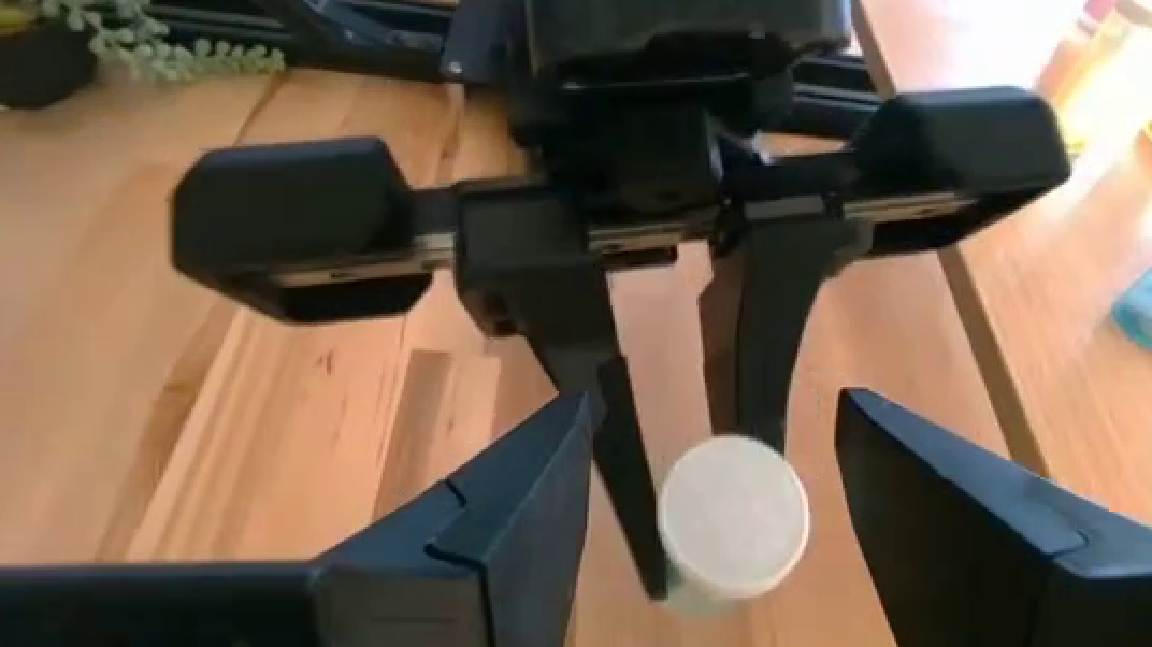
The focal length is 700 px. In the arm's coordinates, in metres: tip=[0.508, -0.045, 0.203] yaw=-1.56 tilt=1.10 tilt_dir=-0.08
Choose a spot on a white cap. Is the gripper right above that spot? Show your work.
White cap: pixel (733, 499)
Going straight down, the gripper lands at: (701, 472)
Offset right in the image ≈ 0.006 m
Offset up in the image ≈ -0.005 m
Image right, in the arm's axes = (cos(yaw), sin(yaw)) = (cos(-1.56), sin(-1.56)) = (0.011, -1.000)
Image up, in the arm's axes = (-sin(yaw), cos(yaw)) = (1.000, 0.011)
Move = offset right × image right + offset up × image up = 0.006 × (0.011, -1.000) + (-0.005) × (1.000, 0.011) = (-0.005, -0.006) m
Target = tip + move = (0.508, -0.045) + (-0.005, -0.006) = (0.503, -0.051) m
Distance to move = √((-0.005)² + (-0.006)²) = 0.008 m
Lined up (within 0.02 m)? 0.008 < 0.02, so yes
